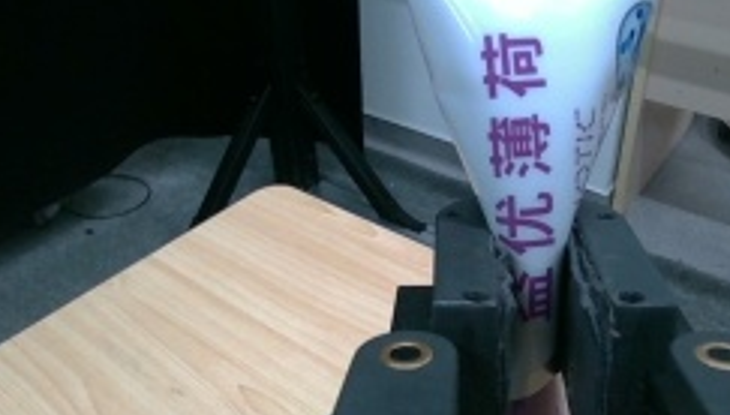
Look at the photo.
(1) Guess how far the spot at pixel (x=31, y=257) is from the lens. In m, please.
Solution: 1.616 meters
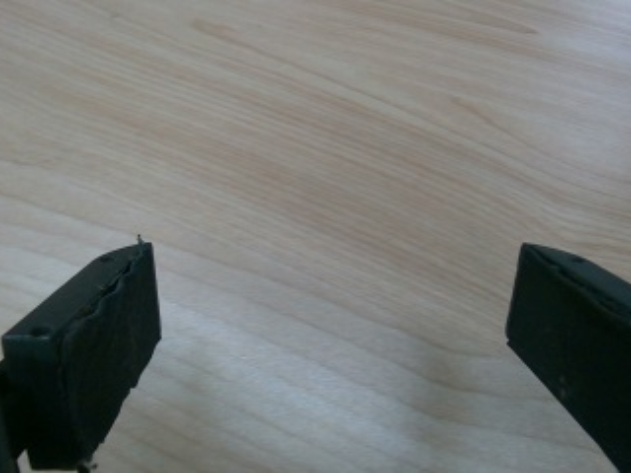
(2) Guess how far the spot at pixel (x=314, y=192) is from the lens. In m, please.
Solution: 0.147 meters
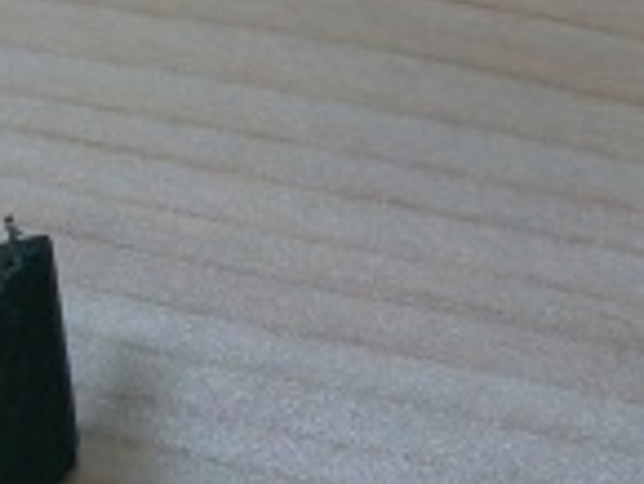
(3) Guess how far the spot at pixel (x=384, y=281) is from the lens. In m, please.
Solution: 0.106 meters
